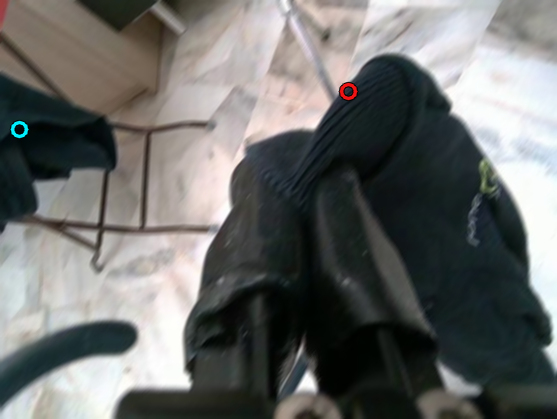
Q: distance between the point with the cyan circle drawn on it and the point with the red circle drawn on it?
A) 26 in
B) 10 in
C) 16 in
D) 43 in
A
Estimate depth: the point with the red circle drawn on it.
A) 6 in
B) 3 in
B
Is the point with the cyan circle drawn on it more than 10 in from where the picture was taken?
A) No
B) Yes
B
